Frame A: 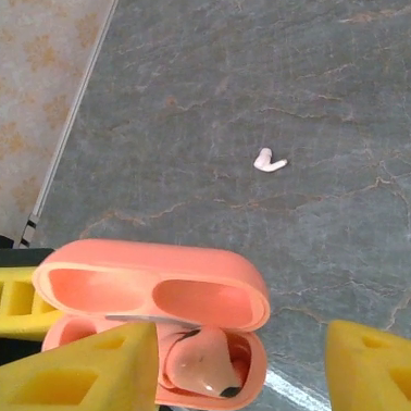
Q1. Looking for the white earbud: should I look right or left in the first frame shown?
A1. Right

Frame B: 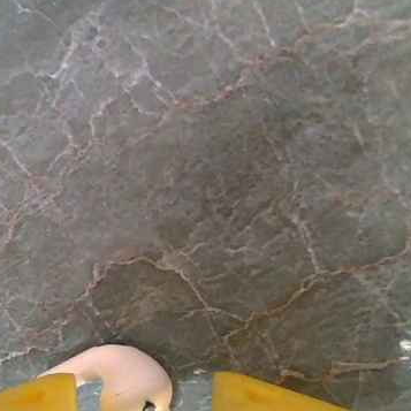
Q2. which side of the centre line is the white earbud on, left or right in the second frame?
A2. Left

